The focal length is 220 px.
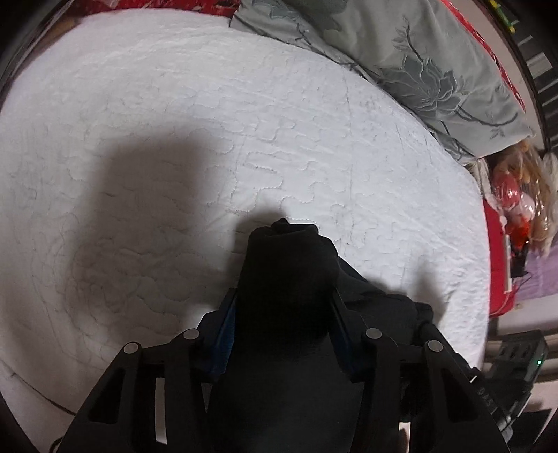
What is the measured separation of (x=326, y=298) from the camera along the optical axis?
0.374 ft

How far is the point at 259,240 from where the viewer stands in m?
0.126

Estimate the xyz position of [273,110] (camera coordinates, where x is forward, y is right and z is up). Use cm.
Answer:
(18.4, -0.8, 12.2)

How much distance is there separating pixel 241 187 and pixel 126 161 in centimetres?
9.2

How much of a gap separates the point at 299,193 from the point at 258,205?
0.037 metres

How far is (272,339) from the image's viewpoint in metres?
0.111

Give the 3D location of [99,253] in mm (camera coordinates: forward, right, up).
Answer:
(105, -120, -10)

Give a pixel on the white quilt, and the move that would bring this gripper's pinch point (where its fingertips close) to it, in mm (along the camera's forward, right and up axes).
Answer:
(243,122), offset (36, -33, 135)

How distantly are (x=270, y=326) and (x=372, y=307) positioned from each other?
0.095 m

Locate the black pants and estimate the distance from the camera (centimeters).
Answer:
(289, 251), 11.7 centimeters

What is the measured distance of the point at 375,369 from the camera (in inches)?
2.27

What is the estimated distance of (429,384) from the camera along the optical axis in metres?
0.047

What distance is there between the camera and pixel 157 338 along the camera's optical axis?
0.365 feet

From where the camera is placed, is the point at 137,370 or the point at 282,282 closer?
the point at 137,370

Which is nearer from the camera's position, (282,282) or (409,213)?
(282,282)

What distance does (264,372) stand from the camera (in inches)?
4.26

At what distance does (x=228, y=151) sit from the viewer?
0.510ft

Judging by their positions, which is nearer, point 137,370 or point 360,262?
point 137,370

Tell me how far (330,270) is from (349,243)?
0.075 metres
